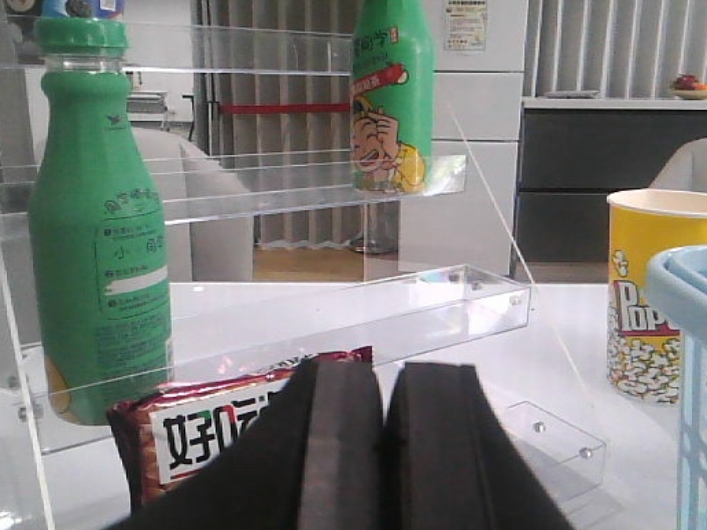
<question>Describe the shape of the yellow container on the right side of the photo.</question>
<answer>It is a round cup that is wider at the top than at the bottom.</answer>
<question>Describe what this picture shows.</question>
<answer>Green bottles and a red packet with Chinese characters sit on a clear rack on a white table, with a yellow popcorn cup and a light blue object to the right and dark gripper fingers in front.</answer>
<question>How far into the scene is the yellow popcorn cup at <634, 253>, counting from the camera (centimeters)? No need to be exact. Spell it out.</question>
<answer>fifty-seven centimetres</answer>
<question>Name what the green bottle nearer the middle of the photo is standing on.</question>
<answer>A clear shelf</answer>
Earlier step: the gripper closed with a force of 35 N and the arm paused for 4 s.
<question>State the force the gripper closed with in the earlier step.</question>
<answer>The gripper closed with a force of 35 N.</answer>
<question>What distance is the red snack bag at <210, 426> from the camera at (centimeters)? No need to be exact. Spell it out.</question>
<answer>thirty-four centimetres</answer>
